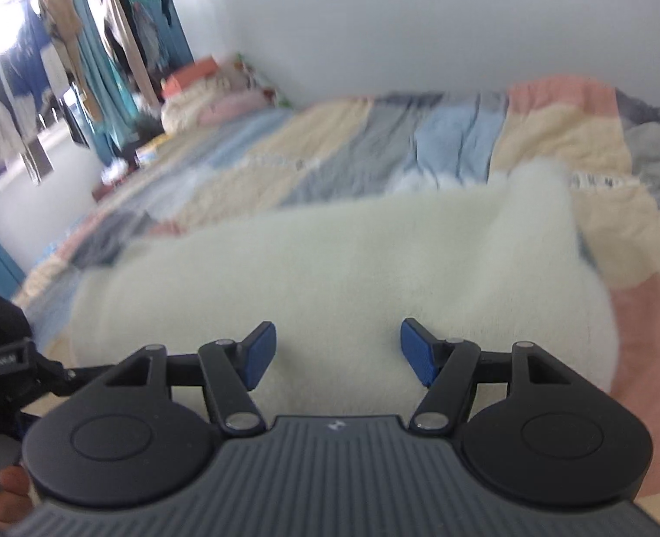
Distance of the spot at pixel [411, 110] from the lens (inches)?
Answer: Roughly 23.3 inches.
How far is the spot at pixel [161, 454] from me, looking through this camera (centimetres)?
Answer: Around 4.4 centimetres.
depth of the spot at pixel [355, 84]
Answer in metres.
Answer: I'd say 1.712 metres.
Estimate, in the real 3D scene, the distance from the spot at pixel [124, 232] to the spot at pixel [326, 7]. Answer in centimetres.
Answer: ~168.5 centimetres
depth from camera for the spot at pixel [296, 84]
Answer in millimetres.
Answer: It's 1904 millimetres away.
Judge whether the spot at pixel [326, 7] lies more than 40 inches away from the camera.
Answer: yes
